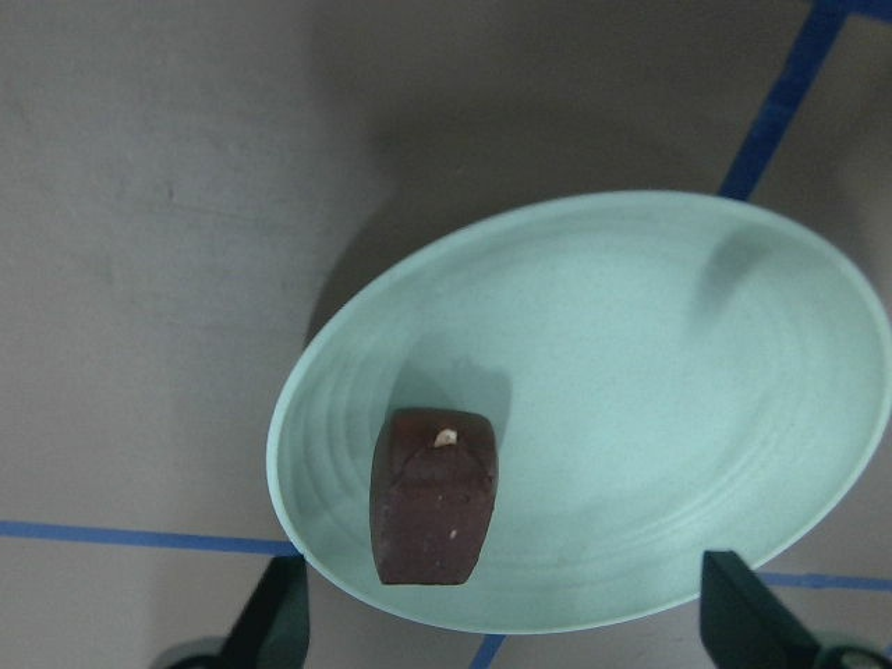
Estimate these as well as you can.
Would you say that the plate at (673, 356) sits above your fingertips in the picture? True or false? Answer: true
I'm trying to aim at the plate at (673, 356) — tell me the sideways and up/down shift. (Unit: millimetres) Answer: 60 right and 45 up
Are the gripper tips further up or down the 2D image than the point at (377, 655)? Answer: up
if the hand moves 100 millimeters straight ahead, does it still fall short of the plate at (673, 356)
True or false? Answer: false
